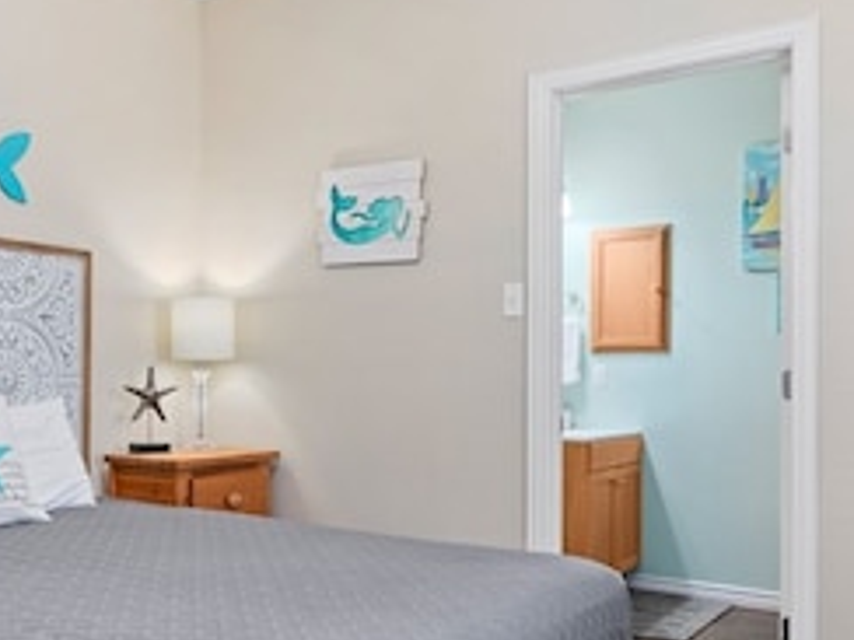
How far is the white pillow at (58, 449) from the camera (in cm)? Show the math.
Opposite edges: (32, 400), (68, 509)
True size ≈ 35.6 cm
Size in the image = sqrt((68 - 32)^2 + (509 - 400)^2) = 115 px
Focal length ≈ 910 px
Distance = focal length * true size / size in the image = 910 * 35.6 / 115 = 281.7 cm
